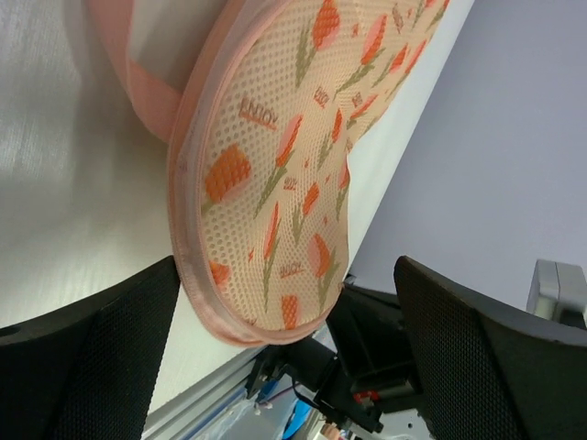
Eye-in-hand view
Query: Give me the range from the camera to the spot at <393, 196>. Give it in centimeters. Number only.
Result: 75
Query: Depth to the spot at <465, 101>, please. Give it in centimeters. Number only.
Result: 68
Query: camera to the spot at <142, 255> distance pls
Give it in centimeters. Number only.
Result: 18
Query: Is the distance from the camera to the spot at <572, 298> smaller than the distance from the camera to the spot at <569, 148>? (yes/no)
Result: Yes.
Query: how far between the spot at <572, 298> and the spot at <314, 360>
Give it in centimeters. Number only.
Result: 35
Query: Compared with the spot at <314, 360>, is the spot at <501, 209> closer to the camera? (yes/no)
Result: No.
Query: How far apart are the spot at <501, 209> and the spot at <569, 148> in real space, point to point? Give it in centimeters. Number only.
Result: 15
